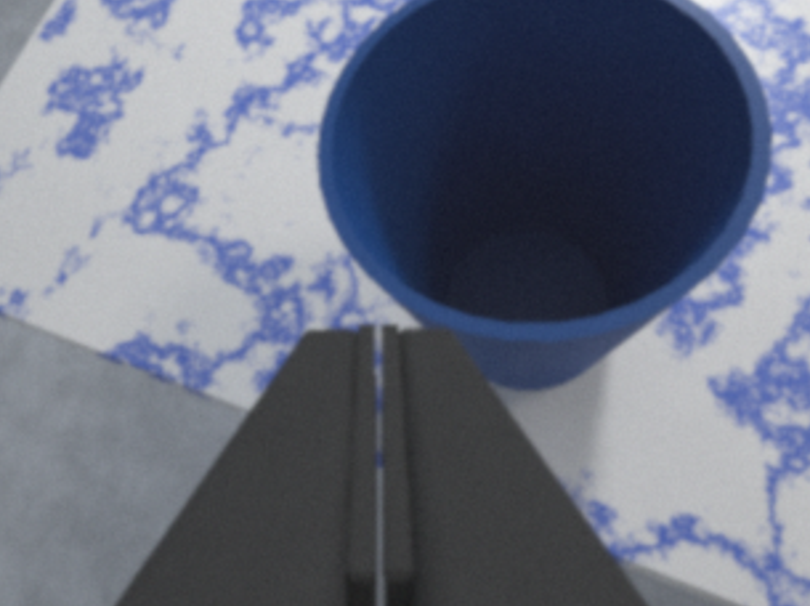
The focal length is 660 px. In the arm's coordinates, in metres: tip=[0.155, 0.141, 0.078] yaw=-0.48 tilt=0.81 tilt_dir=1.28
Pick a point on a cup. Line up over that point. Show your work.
Cup: at (543, 160)
Going straight down, the gripper lands at: (458, 451)
Error right in the picture ≈ 0.033 m
Error up in the picture ≈ 0.076 m
Picture right, in the arm's axes = (cos(yaw), sin(yaw)) = (cos(-0.48), sin(-0.48)) = (0.887, -0.462)
Picture up, in the arm's axes = (-sin(yaw), cos(yaw)) = (0.462, 0.887)
Move = error right * picture right + error up * picture up = 0.033 * (0.887, -0.462) + 0.076 * (0.462, 0.887) = (0.064, 0.052) m
Goal = tip + move = (0.155, 0.141) + (0.064, 0.052) = (0.219, 0.193) m
Length of the move = sqrt(0.064^2 + 0.052^2) = 0.082 m
Lined up before the move (within 0.02 m)? 0.082 >= 0.02, so no
